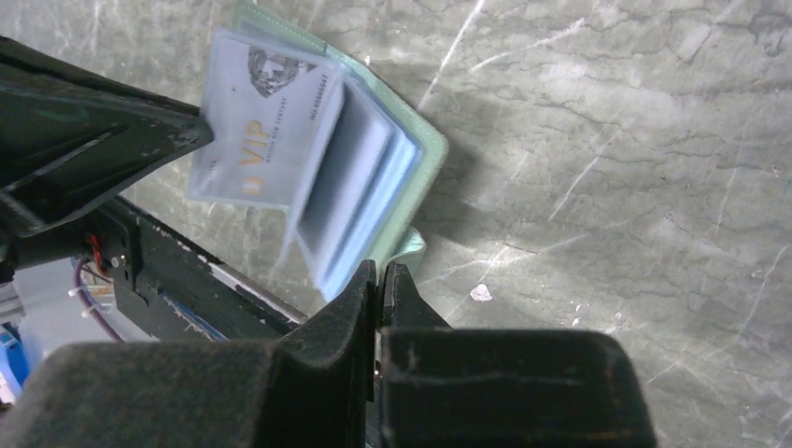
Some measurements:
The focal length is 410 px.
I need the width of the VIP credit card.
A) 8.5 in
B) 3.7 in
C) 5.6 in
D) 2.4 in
D) 2.4 in

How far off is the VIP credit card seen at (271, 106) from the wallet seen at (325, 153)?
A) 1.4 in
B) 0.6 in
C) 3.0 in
A) 1.4 in

